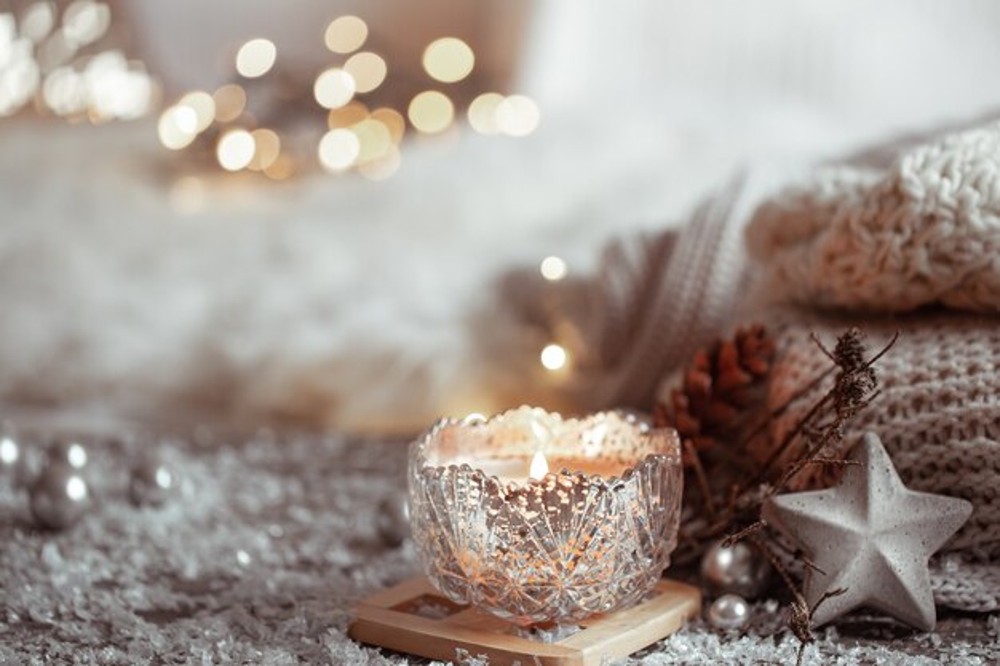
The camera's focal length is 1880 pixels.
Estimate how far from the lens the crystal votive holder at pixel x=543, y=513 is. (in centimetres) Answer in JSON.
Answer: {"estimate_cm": 65.4}
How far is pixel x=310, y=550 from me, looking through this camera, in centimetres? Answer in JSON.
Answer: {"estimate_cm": 81.9}
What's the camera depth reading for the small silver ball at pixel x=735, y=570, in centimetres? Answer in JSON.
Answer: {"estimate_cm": 72.8}
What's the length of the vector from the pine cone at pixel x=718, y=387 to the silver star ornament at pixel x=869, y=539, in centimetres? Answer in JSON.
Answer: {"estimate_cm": 12.8}
